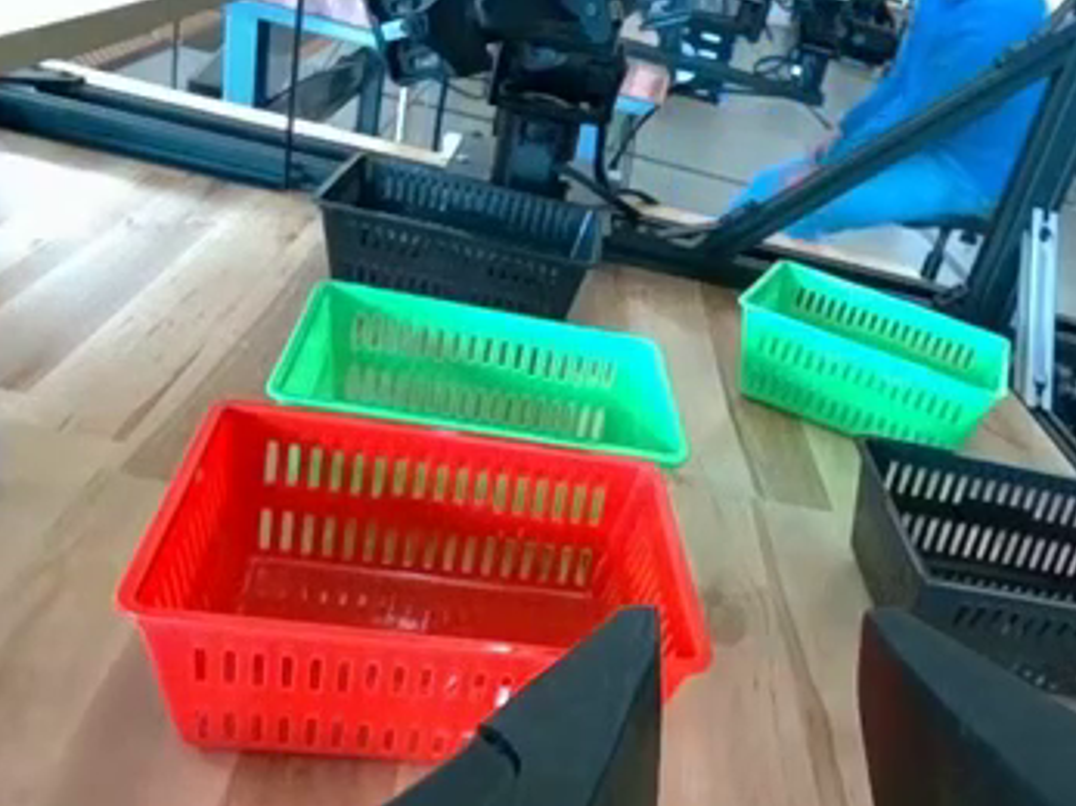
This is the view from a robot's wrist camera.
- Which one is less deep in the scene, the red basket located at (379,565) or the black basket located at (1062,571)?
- The red basket.
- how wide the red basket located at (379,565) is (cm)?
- ~15.5 centimeters.
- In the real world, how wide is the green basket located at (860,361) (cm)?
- ~14.3 centimeters.
